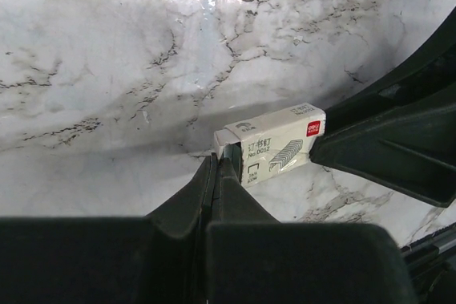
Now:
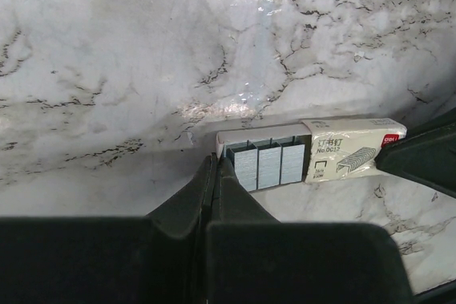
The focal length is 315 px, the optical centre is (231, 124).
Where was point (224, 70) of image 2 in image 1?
[174, 52]
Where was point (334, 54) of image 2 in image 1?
[275, 38]
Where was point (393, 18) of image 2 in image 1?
[325, 5]
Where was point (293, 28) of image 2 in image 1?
[236, 14]
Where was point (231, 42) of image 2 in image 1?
[179, 26]
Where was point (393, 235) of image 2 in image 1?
[344, 207]
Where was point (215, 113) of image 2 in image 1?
[168, 93]
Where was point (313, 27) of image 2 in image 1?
[254, 13]
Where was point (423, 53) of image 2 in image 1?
[355, 37]
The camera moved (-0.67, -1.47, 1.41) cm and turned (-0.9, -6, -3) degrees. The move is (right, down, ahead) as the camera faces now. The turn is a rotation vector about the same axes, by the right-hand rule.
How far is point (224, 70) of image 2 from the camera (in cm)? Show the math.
Match in image 1: (174, 52)
Lens distortion: small
With the camera's turn undone = (174, 52) rotated by (0.9, 6, 3) degrees = (211, 46)
Shift in y = 46 - 70 = -24 px
Pixels from centre = 46 - 124 = -78 px
Depth = (focal length * move down - pixels from centre * move ahead) / shift = (315 * (-1.47) - (-78) * 1.41) / (-24) = (-463.05 - (-109.98)) / (-24) = -353.07 / (-24) = 14.7 cm
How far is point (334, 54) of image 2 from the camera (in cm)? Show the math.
Match in image 1: (275, 38)
Lens distortion: small
With the camera's turn undone = (275, 38) rotated by (0.9, 6, 3) degrees = (314, 34)
Shift in x = 314 - 334 = -20 px
Pixels from centre = 314 - 231 = 83 px
Depth = (focal length * move right - pixels from centre * move ahead) / shift = (315 * (-0.67) - 83 * 1.41) / (-20) = (-211.05 - 117.03) / (-20) = -328.08 / (-20) = 16.4 cm
